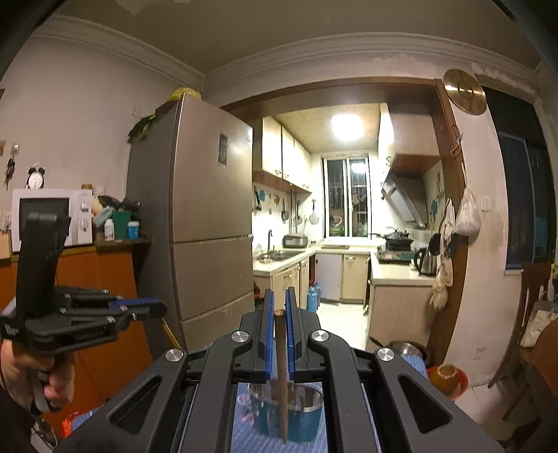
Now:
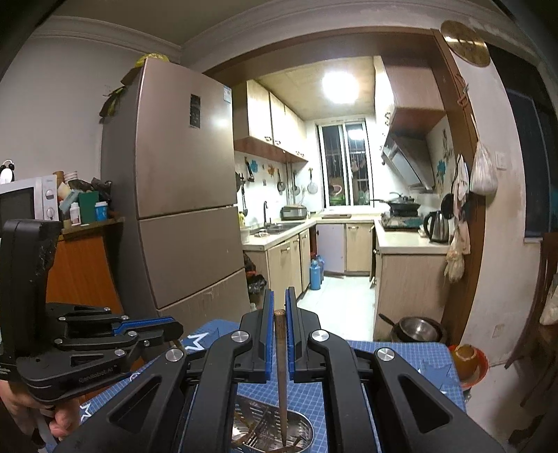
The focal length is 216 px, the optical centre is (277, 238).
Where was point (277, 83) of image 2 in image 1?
[289, 118]
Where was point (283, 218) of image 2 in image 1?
[284, 246]
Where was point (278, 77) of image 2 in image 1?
[291, 114]
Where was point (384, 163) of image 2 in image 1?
[383, 198]
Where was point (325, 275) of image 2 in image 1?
[322, 302]
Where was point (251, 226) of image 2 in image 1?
[256, 252]
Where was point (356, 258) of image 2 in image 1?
[351, 286]
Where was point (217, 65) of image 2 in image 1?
[238, 101]
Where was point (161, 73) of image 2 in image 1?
[196, 110]
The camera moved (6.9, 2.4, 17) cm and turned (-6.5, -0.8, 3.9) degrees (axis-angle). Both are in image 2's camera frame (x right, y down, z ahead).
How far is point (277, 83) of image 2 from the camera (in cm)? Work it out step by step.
Same point in image 1: (289, 118)
Lens distortion: too large to triangulate
Estimated depth ≈ 178.9 cm
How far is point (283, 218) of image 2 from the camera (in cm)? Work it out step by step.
Same point in image 1: (284, 246)
Lens distortion: small
Without the rotation = (284, 246) rotated by (6.5, 0.8, -3.9) degrees = (287, 221)
Shift in x = 287 - 283 = 4 px, too small to triangulate
Estimated depth ≈ 304.5 cm
